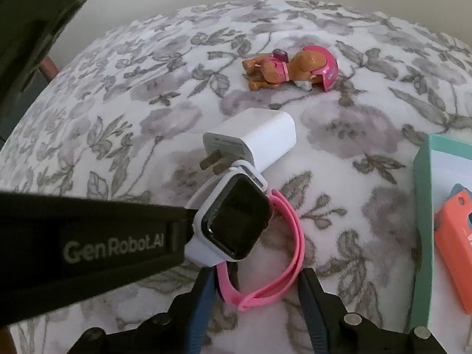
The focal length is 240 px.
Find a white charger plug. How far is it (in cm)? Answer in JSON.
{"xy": [257, 136], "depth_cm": 12.7}
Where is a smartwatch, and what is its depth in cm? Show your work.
Location: (233, 214)
Edge pixels: (194, 262), (256, 171)
Size in pixels = √((256 - 194)² + (262 - 171)²) = 110 px
Real size ≈ 5.6 cm
Distance from the camera = focal length · real size / size in pixels = 240 · 5.6 / 110 = 12.2 cm
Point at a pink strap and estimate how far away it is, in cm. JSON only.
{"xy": [270, 293], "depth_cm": 12.5}
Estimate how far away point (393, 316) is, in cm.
10.7
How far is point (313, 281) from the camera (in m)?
0.10
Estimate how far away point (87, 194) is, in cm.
18.8
